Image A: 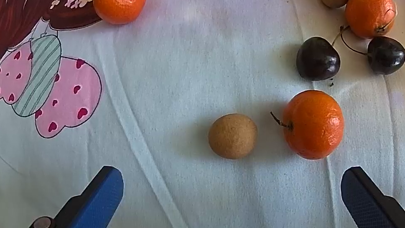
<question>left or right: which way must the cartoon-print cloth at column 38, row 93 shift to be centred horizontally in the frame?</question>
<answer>Right</answer>
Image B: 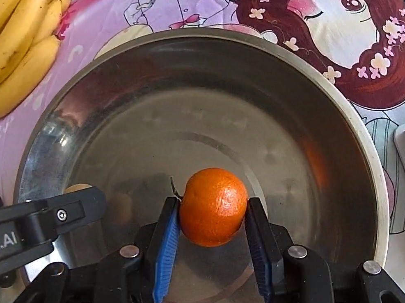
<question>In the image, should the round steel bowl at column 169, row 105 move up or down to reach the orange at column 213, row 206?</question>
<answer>Down</answer>
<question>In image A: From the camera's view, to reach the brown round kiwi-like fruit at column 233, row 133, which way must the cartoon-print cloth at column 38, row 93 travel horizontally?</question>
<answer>Right</answer>
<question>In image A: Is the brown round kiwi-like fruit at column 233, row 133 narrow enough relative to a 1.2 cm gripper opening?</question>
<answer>No</answer>
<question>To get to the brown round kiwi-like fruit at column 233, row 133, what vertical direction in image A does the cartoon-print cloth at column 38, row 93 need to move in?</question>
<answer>Down</answer>
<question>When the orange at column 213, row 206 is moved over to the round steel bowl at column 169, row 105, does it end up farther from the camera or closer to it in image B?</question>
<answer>Farther</answer>
